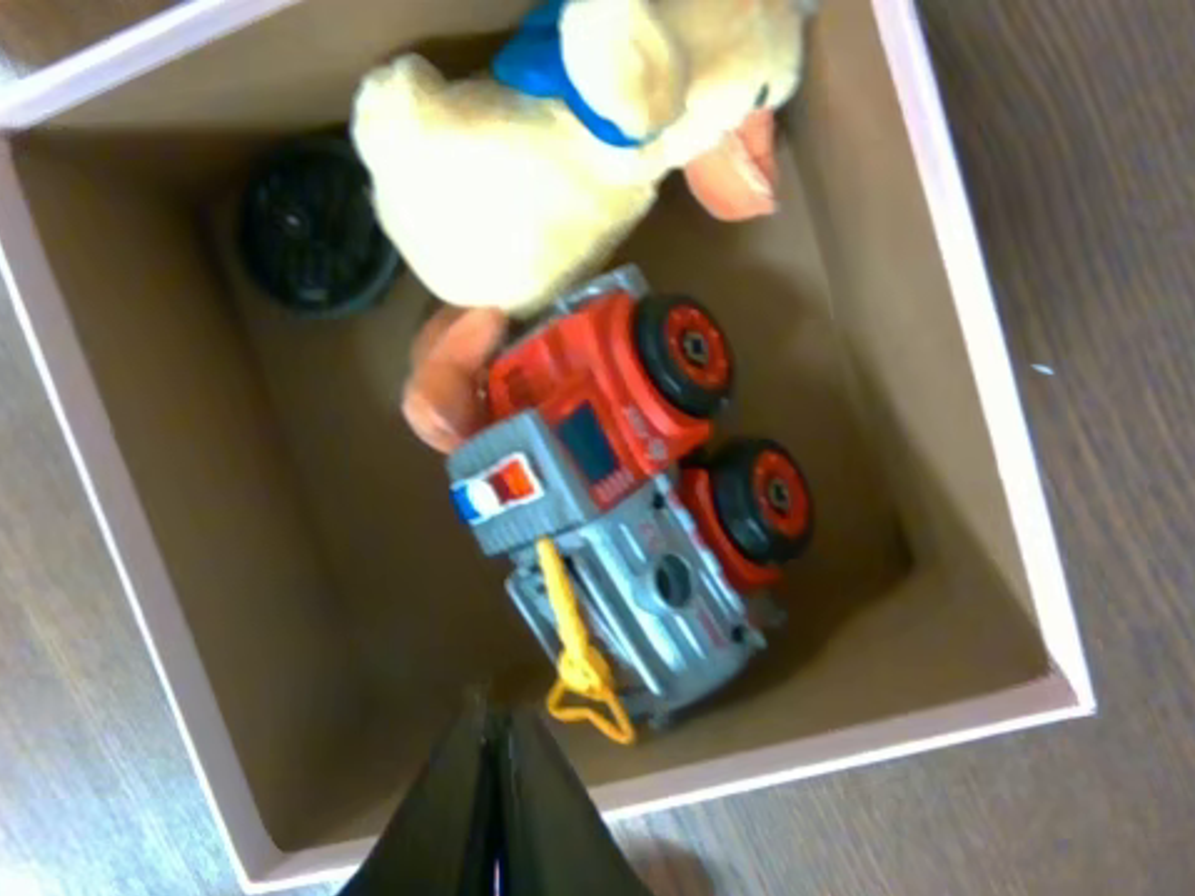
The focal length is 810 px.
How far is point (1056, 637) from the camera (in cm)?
15.8
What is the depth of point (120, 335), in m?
0.20
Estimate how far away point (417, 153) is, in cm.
20.3
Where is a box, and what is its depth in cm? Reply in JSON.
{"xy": [313, 585], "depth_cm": 26.6}
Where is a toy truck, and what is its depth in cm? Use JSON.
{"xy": [677, 525], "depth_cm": 20.2}
